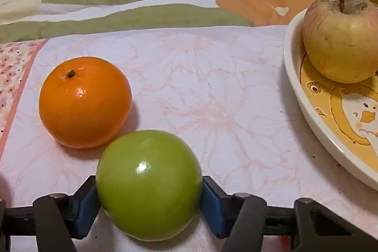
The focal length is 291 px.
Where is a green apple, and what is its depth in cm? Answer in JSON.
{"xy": [149, 185], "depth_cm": 10.8}
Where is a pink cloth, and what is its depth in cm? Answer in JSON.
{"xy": [221, 91], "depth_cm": 20.7}
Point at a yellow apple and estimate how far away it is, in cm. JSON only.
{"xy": [345, 38], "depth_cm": 15.4}
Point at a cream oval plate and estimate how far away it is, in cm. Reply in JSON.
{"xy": [322, 130], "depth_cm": 13.9}
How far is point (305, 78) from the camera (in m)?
0.20
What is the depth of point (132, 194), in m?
0.11
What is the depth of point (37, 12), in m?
0.65
